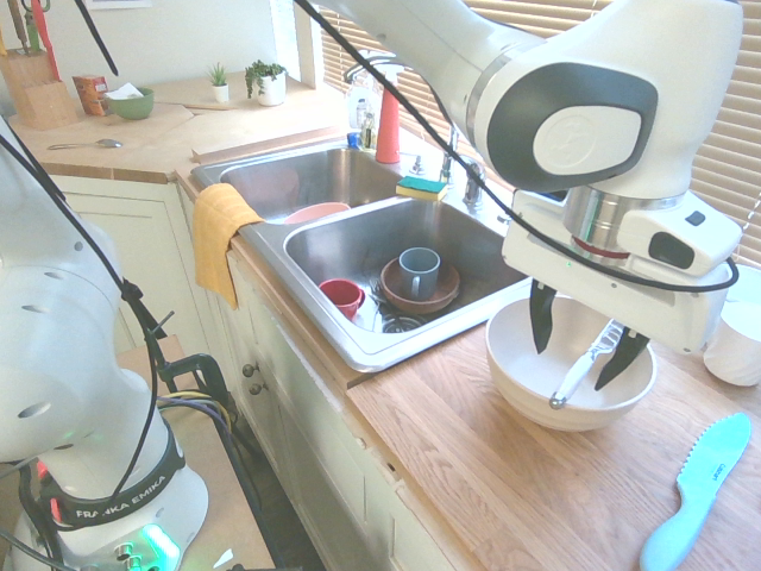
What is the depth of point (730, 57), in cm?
29.7
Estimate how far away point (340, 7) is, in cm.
33.0
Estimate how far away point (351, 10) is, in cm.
33.6
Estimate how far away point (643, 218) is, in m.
0.35
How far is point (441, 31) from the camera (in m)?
0.36
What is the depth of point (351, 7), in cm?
33.4
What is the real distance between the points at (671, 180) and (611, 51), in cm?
10.8
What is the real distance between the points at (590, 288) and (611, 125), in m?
0.18
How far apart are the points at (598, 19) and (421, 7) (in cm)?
12.6
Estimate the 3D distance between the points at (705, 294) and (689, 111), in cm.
13.3
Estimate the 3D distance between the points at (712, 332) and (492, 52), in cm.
27.5
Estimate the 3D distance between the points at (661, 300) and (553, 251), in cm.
10.1
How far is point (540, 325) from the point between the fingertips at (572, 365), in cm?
5.6
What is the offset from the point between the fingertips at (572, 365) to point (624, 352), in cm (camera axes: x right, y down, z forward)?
2.0, -2.4, -7.0
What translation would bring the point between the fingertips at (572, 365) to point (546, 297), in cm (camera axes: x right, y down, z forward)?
-3.6, -7.4, -2.3
